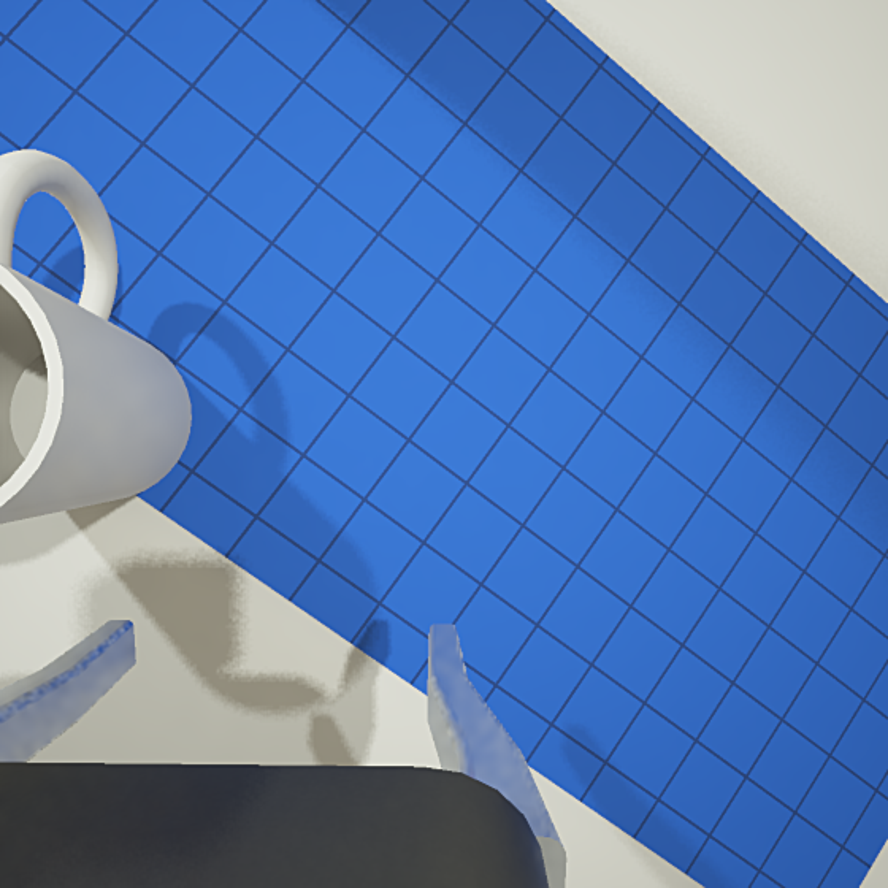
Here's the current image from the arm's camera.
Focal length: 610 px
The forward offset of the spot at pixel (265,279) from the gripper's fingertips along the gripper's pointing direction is 4in.
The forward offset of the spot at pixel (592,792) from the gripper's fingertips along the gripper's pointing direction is 3in.
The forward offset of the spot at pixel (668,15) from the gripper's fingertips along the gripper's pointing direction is 6in.
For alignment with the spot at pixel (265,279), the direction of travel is left.
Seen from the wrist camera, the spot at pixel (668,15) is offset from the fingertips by 6in to the right.
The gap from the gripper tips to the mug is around 3in.
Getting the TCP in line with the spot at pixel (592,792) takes 4in to the right and 4in down.
